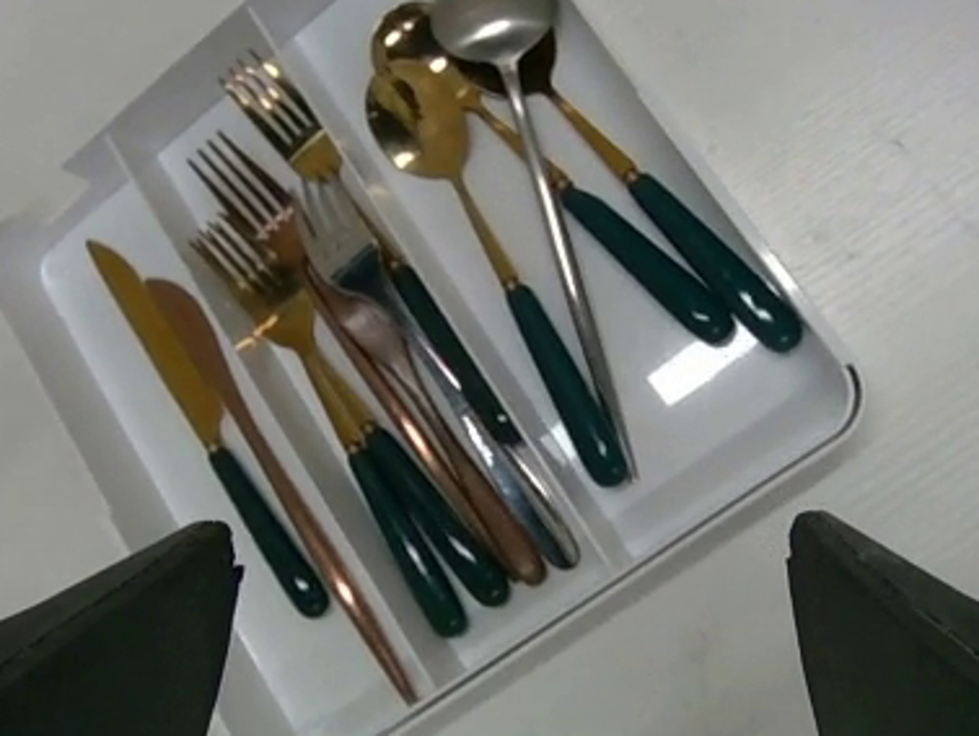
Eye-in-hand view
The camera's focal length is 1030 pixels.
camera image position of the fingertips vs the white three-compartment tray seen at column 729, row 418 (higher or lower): Lower
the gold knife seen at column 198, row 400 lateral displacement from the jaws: Left by 0.140 m
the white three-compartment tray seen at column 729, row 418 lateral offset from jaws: Right by 0.072 m
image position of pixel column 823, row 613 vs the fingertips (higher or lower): Lower
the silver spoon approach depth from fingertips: 0.280 m
